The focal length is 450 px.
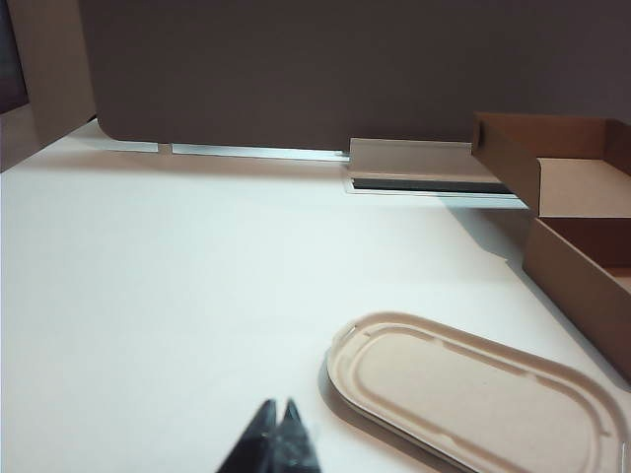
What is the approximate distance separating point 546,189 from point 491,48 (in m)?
0.283

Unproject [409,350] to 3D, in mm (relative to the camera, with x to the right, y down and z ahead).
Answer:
(67, 88, 351)

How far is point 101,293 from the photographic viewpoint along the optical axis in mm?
404

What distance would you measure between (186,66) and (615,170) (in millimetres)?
644

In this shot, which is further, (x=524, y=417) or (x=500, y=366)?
(x=500, y=366)

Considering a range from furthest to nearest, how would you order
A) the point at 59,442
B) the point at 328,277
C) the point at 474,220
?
the point at 474,220 > the point at 328,277 > the point at 59,442

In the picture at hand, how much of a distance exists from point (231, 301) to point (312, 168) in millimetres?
398

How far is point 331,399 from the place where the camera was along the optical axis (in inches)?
12.16

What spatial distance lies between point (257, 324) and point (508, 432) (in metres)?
0.201

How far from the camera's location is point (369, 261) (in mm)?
484

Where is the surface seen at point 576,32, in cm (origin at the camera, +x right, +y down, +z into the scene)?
(38.2, -31.2, 68.0)

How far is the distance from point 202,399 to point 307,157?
0.552 m

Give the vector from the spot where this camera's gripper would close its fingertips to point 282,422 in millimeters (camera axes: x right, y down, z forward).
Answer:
(-17, 81, 195)

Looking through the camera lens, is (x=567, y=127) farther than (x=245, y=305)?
Yes

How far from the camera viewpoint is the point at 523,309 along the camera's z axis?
420mm

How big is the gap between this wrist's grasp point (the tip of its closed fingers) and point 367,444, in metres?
0.208

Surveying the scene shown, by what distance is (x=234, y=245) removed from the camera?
496mm

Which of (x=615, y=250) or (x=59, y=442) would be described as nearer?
(x=59, y=442)

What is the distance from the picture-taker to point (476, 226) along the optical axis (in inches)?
23.02

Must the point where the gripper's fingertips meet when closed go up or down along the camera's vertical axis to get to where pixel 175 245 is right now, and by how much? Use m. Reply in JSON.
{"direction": "up", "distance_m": 0.029}

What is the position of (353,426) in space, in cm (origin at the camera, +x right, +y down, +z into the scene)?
(1.9, 12.2, 29.0)

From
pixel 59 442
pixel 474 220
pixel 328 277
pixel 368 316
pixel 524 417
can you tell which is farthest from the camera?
pixel 474 220

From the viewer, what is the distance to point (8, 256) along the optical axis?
44.9 centimetres

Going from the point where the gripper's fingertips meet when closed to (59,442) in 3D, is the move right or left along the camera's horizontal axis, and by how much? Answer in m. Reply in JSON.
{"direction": "left", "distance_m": 0.148}

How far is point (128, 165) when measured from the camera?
0.712 m

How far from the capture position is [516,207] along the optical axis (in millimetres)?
650

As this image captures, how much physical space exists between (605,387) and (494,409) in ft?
0.329
